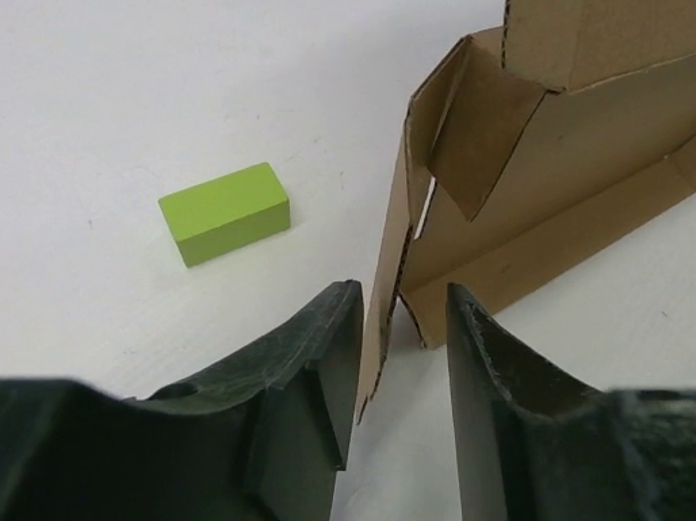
Because of the paper box near 666,27, which side of the frame is the risky lane, right or left?
right
Measuring sideways from the paper box near 666,27, which edge of the frame, left or right, could a ruler reach in the shortest distance?
right
